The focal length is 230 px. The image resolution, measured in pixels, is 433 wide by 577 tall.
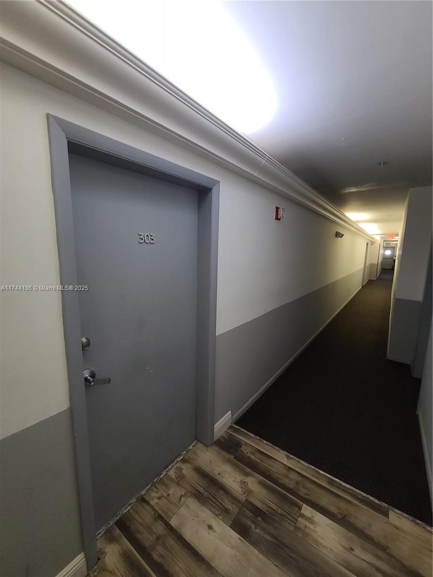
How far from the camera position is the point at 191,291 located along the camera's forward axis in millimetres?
1697

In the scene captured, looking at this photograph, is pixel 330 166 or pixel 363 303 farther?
pixel 363 303

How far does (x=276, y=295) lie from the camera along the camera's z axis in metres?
2.69

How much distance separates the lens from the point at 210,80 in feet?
3.79

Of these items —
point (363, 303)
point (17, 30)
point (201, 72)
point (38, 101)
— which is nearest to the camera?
point (17, 30)

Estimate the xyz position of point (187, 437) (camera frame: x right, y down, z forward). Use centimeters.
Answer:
(-24, 119, 186)

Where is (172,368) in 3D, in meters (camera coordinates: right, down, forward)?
(-0.31, 0.57, 1.65)

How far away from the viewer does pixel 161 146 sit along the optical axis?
1223 millimetres

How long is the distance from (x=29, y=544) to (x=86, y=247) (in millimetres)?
1228

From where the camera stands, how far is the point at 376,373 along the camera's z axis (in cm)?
317

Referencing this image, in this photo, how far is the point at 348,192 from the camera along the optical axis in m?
3.38

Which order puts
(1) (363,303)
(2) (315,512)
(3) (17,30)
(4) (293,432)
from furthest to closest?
1. (1) (363,303)
2. (4) (293,432)
3. (2) (315,512)
4. (3) (17,30)

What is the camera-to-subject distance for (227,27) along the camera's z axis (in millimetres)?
863

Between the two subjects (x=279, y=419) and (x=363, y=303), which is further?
(x=363, y=303)

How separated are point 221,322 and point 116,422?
94 centimetres

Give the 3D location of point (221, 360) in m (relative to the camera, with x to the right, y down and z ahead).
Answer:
(0.04, 0.60, 1.91)

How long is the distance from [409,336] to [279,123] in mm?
3488

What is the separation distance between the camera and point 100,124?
0.97m

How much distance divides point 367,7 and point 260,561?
241cm

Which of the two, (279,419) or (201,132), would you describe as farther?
(279,419)

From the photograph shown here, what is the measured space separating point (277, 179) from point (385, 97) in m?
0.98

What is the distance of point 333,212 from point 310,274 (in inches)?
45.4

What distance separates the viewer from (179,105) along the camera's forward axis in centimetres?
108
